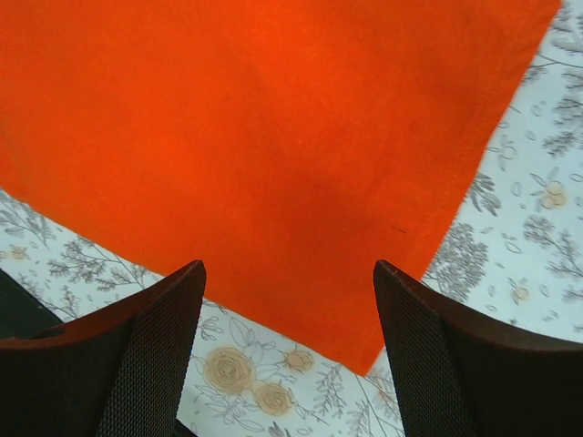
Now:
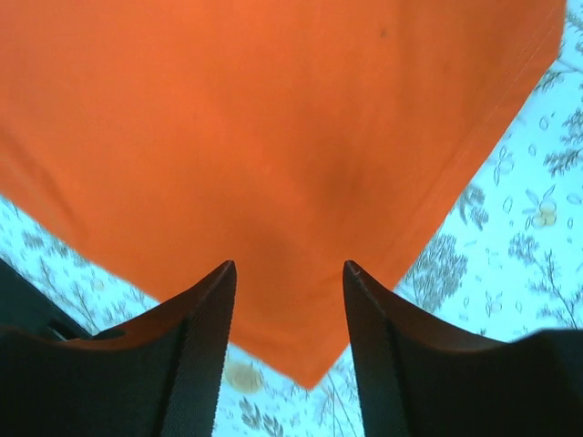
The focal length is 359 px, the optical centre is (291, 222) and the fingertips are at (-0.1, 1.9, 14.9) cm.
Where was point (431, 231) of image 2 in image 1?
[448, 221]
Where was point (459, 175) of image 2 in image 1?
[466, 165]
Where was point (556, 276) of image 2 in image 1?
[575, 255]
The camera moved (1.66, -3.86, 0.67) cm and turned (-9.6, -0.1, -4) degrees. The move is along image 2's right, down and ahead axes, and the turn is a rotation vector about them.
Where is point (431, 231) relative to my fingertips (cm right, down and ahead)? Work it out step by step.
Match in image 1: (448, 221)
Lens distortion: small
Without the rotation = (448, 221) rotated by (9.6, 0.1, 4) degrees = (452, 172)
Parallax in y = 172 - 231 = -59 px
Pixels from centre = 172 - 222 = -50 px
Depth = (focal length · move down - pixels from centre · move ahead) / parallax = (359 · (-3.86) - (-50) · 0.67) / (-59) = (-1385.74 - (-33.5)) / (-59) = -1352.24 / (-59) = 22.9 cm
Right of the camera = (x - centre x) · depth / focal length = (431 - 291) · 22.9 / 359 = 8.9 cm
Down from the camera = (y - centre y) · depth / focal length = (231 - 222) · 22.9 / 359 = 0.6 cm
Offset = (right, down, depth) - fingertips = (8.9, 0.6, 22.9) - (-0.1, 1.9, 14.9) = (9.0, -1.3, 8.0) cm
Would the fingertips close on that exact spot? no
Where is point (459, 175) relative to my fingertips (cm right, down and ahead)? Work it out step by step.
Match in image 1: (466, 165)
Lens distortion: small
Without the rotation = (466, 165) rotated by (9.6, 0.1, 4) degrees = (479, 114)
Parallax in y = 114 - 175 = -61 px
Pixels from centre = 114 - 222 = -108 px
Depth = (focal length · move down - pixels from centre · move ahead) / parallax = (359 · (-3.86) - (-108) · 0.67) / (-61) = (-1385.74 - (-72.36)) / (-61) = -1313.38 / (-61) = 21.5 cm
Right of the camera = (x - centre x) · depth / focal length = (459 - 291) · 21.5 / 359 = 10.1 cm
Down from the camera = (y - centre y) · depth / focal length = (175 - 222) · 21.5 / 359 = -2.8 cm
Offset = (right, down, depth) - fingertips = (10.1, -2.8, 21.5) - (-0.1, 1.9, 14.9) = (10.2, -4.7, 6.6) cm
Would the fingertips close on that exact spot? no
